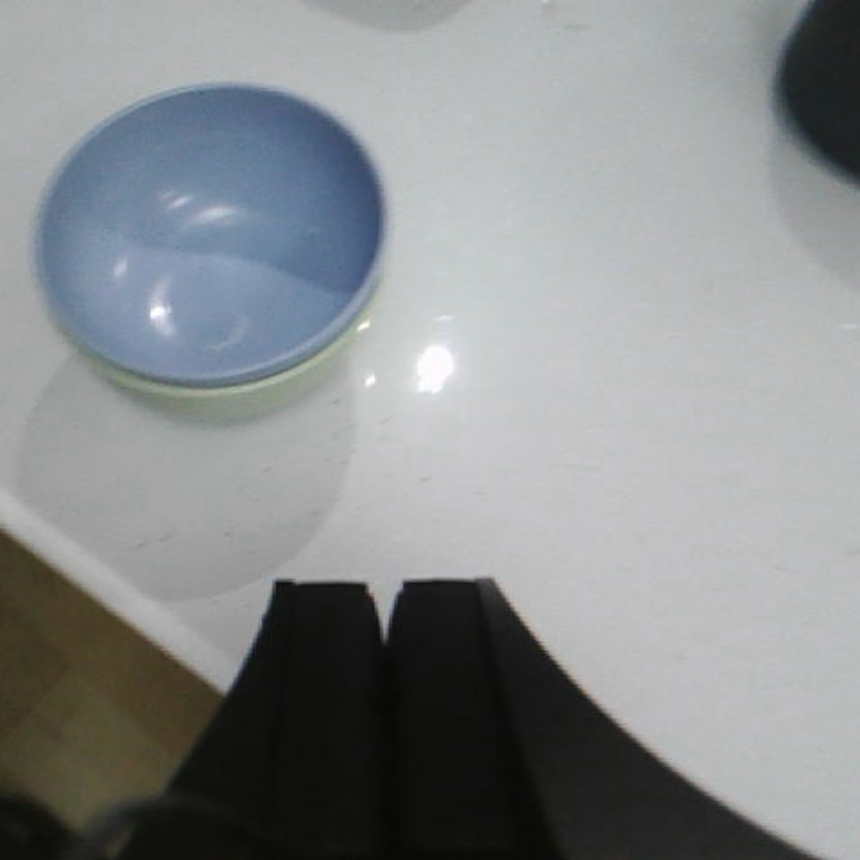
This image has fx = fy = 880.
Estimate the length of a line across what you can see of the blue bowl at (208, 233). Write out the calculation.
Physical span ~ 13.1 cm
Edges: (40, 212), (377, 258)
Span in the image = sqrt((377 - 40)**2 + (258 - 212)**2) = 340 px
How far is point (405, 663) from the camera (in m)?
0.098
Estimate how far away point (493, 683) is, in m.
0.093
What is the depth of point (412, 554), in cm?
35.1
